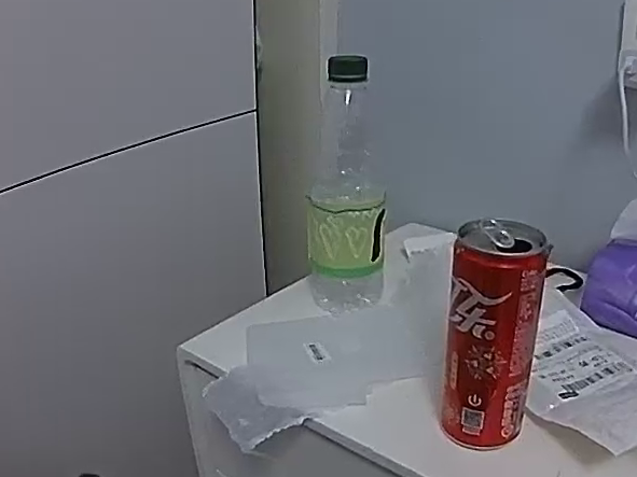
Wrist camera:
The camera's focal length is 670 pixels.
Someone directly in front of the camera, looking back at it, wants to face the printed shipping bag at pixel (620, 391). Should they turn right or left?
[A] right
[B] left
[B] left

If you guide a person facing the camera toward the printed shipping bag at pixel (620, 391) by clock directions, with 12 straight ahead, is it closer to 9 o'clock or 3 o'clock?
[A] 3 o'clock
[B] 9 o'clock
[B] 9 o'clock

